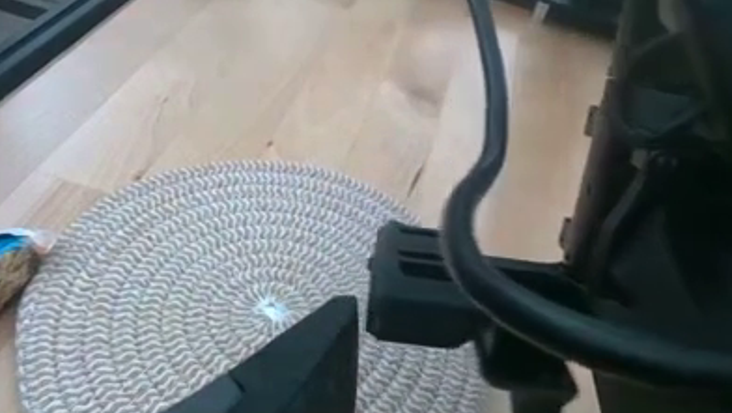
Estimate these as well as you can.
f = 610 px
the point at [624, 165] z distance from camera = 166mm.
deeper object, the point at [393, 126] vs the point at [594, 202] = The point at [393, 126].
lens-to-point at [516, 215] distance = 356mm.
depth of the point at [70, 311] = 255mm.
